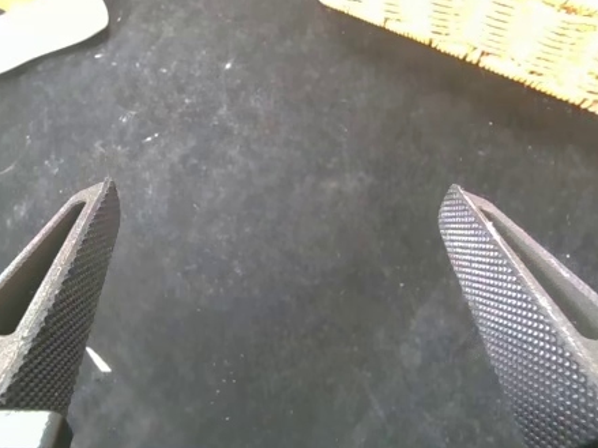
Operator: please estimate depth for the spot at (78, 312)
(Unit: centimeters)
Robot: Approximately 9.7 cm.
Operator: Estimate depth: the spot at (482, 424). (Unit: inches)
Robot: Approximately 8.2 in.
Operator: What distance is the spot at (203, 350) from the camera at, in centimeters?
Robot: Approximately 24.2 cm.
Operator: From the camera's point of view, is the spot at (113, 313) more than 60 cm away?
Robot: No.
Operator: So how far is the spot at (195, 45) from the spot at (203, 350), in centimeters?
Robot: Approximately 21.5 cm.
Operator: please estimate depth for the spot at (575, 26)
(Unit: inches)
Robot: Approximately 8.3 in.
